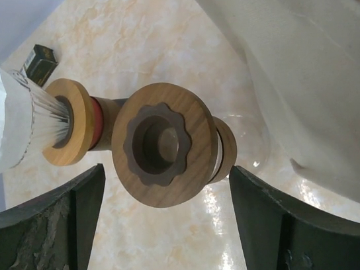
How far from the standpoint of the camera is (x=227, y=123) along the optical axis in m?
0.33

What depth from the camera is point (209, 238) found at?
33.9cm

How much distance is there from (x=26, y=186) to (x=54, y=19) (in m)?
0.40

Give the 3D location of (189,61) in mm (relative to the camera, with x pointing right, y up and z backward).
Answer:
(13, 103, -364)

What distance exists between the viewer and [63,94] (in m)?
0.28

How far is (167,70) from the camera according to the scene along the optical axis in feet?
1.26

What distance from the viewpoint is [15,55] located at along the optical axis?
2.209 ft

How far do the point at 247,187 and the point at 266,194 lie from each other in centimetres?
1.9

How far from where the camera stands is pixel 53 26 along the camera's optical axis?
22.43 inches

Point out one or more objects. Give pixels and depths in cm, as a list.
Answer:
- dripper (61, 127): 26.6 cm

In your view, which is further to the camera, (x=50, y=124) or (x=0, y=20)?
(x=0, y=20)

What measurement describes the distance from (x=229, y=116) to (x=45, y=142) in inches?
8.31

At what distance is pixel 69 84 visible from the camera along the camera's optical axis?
0.921ft

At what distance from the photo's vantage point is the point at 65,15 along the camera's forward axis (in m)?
0.54

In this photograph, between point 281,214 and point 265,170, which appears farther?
point 265,170

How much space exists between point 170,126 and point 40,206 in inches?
5.81

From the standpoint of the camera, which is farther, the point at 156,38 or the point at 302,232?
the point at 156,38

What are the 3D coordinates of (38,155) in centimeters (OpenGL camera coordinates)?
(-33.0, -4.8, -59.1)
